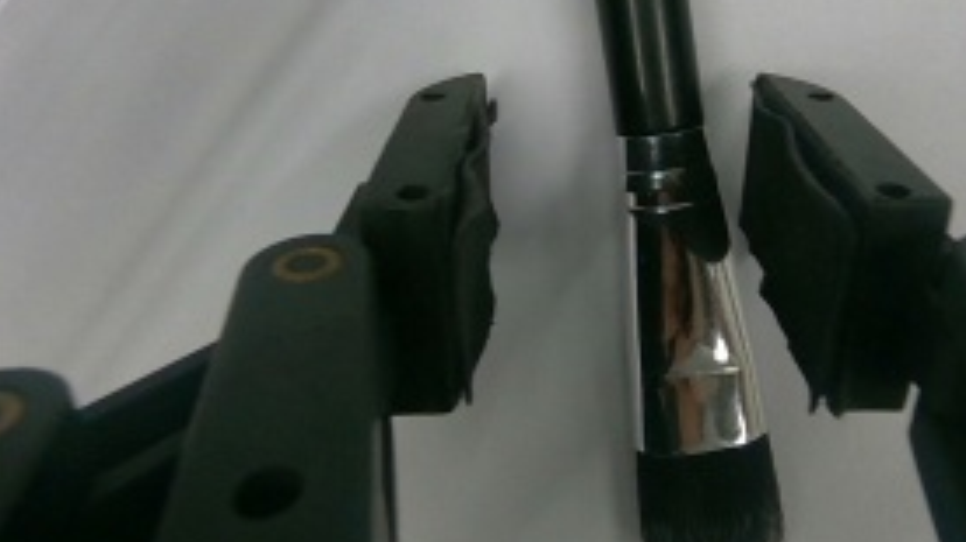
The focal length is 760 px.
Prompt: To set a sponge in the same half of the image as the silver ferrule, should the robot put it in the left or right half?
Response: right

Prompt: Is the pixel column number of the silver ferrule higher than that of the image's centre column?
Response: yes

